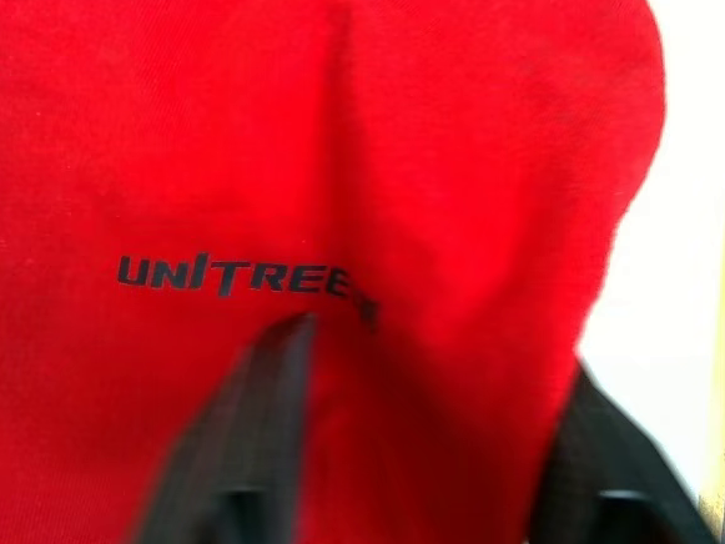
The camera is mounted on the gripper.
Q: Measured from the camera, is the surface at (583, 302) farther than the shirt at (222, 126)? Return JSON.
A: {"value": false}
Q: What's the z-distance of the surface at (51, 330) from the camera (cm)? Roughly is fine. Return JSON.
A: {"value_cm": 9}
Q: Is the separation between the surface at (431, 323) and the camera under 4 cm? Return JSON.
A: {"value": false}
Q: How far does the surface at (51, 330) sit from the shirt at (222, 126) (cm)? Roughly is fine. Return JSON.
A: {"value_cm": 5}
